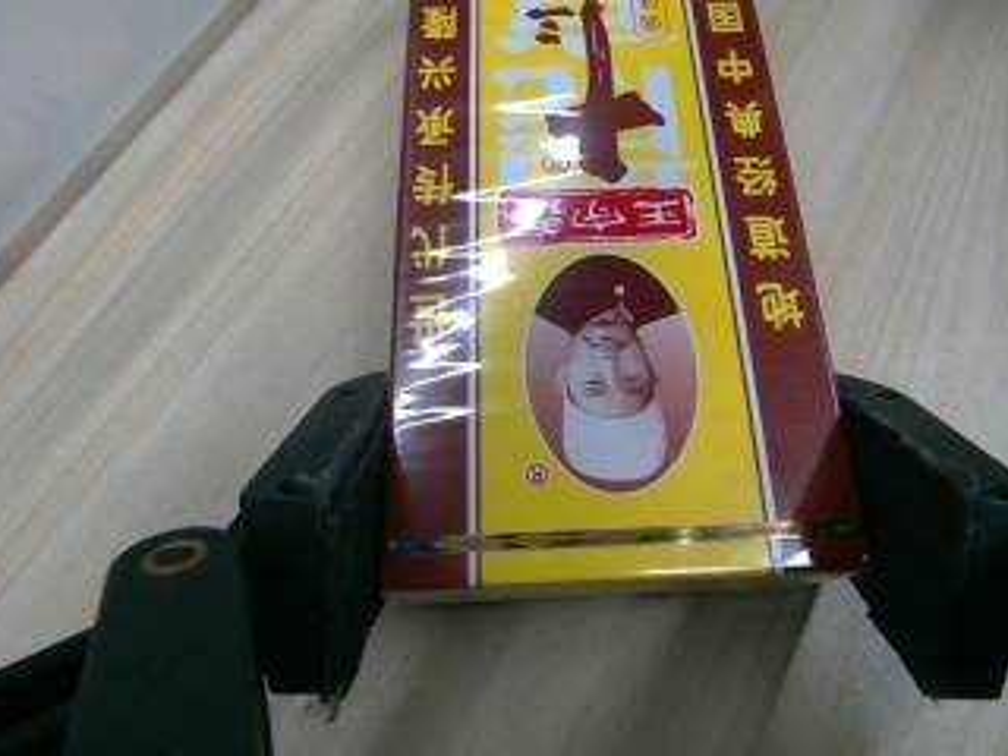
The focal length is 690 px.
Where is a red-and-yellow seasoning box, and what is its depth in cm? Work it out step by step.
Pixel: (618, 458)
Opposite edges: (395, 299), (814, 299)
Span in pixels = 814 - 395 = 419 px
Physical span ≈ 5.1 cm
Depth = focal length * physical span / span in pixels = 690 * 5.1 / 419 = 8.4 cm
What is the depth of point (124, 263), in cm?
12.4
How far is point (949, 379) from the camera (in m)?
0.116
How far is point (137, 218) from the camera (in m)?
0.127
